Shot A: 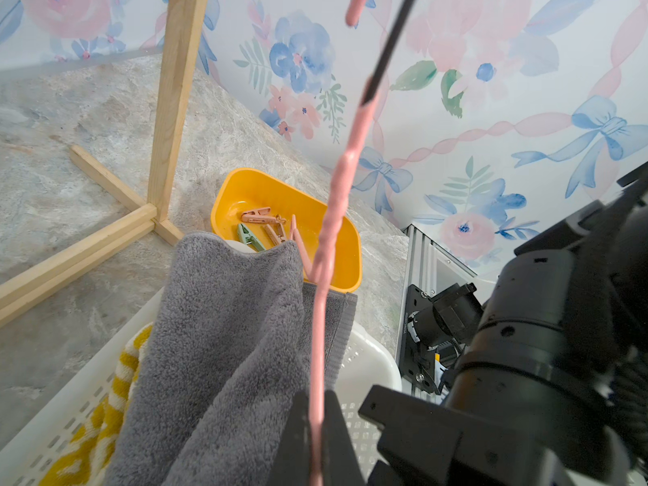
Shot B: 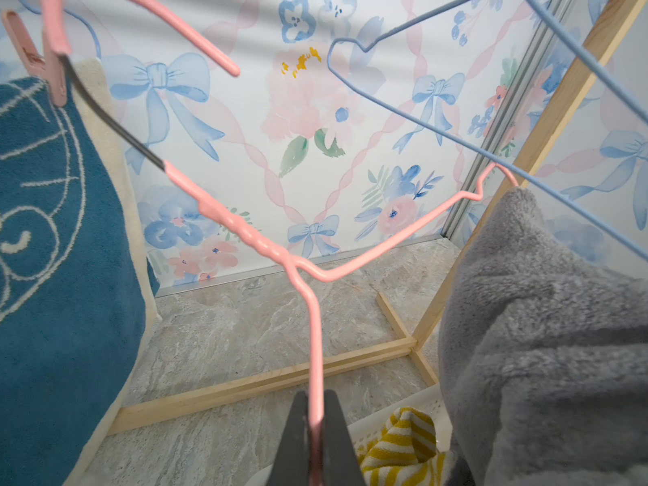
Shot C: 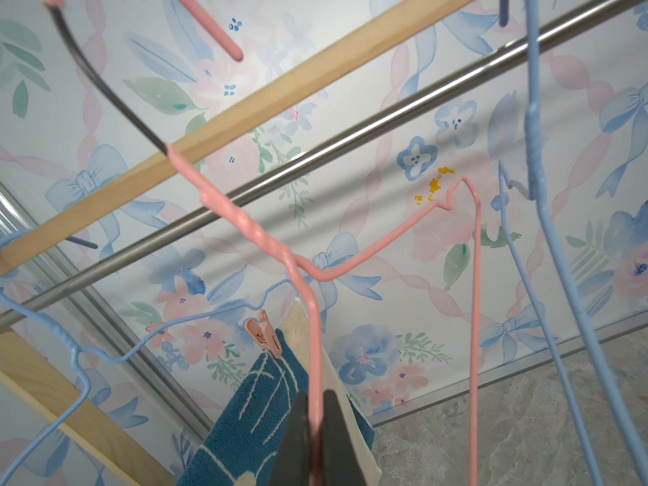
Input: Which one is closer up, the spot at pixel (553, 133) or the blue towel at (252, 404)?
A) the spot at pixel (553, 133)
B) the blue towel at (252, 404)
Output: B
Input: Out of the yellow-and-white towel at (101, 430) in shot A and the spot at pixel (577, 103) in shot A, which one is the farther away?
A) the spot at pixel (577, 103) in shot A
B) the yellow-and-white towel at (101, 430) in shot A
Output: A
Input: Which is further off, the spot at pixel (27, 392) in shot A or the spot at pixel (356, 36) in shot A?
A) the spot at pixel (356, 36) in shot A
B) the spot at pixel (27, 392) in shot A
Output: A
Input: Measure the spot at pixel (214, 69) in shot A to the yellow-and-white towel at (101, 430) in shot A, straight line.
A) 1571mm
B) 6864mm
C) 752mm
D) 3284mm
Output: C
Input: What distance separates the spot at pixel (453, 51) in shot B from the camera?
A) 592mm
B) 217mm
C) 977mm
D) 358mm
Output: A
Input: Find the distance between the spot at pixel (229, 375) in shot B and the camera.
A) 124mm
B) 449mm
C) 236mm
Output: B
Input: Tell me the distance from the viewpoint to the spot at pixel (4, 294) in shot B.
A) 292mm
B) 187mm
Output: B
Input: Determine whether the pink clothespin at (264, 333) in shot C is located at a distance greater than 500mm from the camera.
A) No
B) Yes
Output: A
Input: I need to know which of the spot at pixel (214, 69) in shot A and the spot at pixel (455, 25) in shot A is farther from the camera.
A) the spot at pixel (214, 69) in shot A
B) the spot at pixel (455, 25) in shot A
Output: A
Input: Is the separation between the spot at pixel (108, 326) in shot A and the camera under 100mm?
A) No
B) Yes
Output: A
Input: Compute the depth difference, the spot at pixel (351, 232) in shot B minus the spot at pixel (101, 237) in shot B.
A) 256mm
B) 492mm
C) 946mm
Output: B
